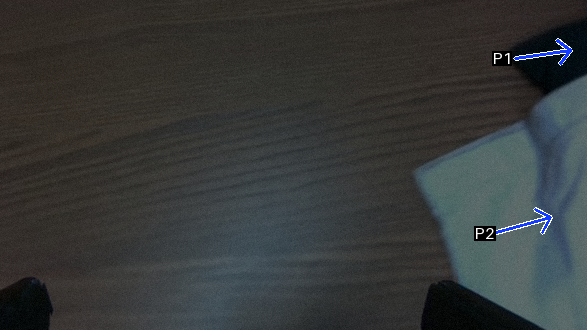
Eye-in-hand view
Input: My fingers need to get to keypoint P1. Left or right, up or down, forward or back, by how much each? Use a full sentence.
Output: From the current fingertip position, keypoint P1 is reached by moving 10.3 inches to the right, 0.6 inches up and 9.8 inches forward.
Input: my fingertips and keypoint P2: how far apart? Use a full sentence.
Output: The separation between the fingertips and keypoint P2 measures 11.8 inches.
